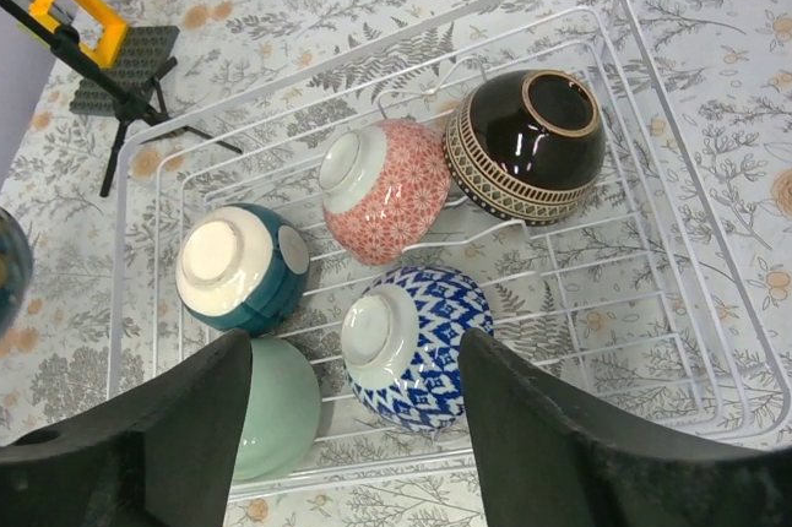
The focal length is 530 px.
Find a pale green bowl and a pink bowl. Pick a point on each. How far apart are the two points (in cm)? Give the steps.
Pale green bowl: at (281, 422), depth: about 38.1 cm
Pink bowl: at (385, 177), depth: about 35.6 cm
Gap across the image: about 18.7 cm
Depth gap = 38.1 - 35.6 = 2.5 cm
Total distance = sqrt(gap across the image^2 + depth gap^2) = sqrt(18.7^2 + 2.5^2) = 18.9 cm
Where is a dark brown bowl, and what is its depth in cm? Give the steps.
Location: (522, 140)
Edge pixels: (444, 147), (603, 147)
Apparent span = 603 - 444 = 159 px
Actual span: about 10.0 cm
Depth = focal length * actual span / apparent span = 530 * 10.0 / 159 = 33.3 cm
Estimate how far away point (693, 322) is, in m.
0.358
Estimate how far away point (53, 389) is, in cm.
55.9
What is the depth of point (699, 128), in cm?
39.8
